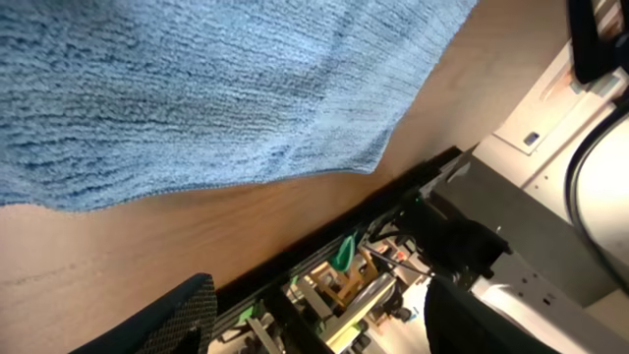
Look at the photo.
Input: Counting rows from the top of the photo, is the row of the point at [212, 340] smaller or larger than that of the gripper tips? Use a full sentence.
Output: The row number is larger for the point at [212, 340].
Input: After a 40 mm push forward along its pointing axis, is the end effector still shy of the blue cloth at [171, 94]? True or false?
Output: True.
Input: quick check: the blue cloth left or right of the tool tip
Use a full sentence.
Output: Relative to my fingers, the blue cloth is on my left.
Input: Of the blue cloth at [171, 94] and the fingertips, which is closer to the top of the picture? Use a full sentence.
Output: The blue cloth at [171, 94] is nearer the top of the picture than the fingertips.
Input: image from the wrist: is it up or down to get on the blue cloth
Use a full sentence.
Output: To line up on the blue cloth, the camera view shows the gripper should go up.
